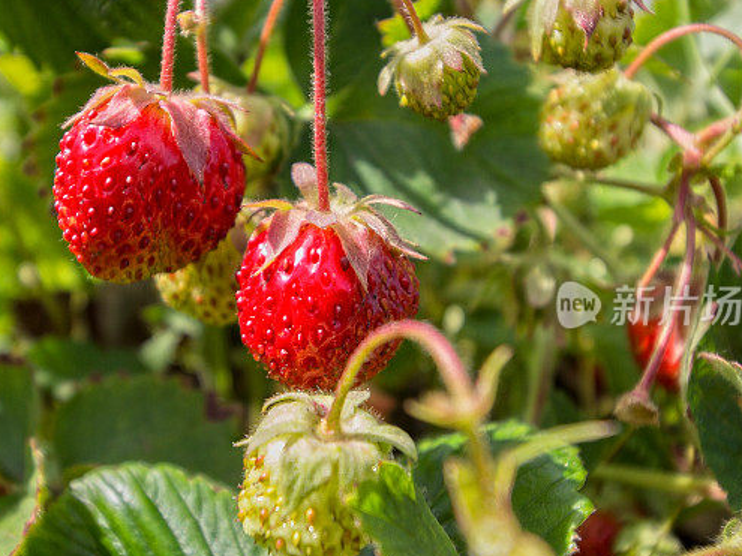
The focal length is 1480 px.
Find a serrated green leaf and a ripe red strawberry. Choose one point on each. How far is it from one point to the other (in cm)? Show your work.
Serrated green leaf: pixel (141, 550), depth ≈ 23.4 cm
Ripe red strawberry: pixel (324, 286), depth ≈ 21.3 cm
Offset in the image plane ≈ 5.0 cm
Depth offset = 23.4 - 21.3 = 2.1 cm
Total distance = √(offset in the image plane² + depth offset²) = √(5.0² + 2.1²) = 5.4 cm
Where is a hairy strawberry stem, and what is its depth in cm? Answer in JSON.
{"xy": [318, 65], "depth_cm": 22.1}
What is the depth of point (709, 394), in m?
0.238
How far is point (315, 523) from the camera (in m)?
0.197
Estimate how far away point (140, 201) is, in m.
0.221
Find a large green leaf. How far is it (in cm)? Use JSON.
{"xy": [417, 140], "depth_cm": 27.4}
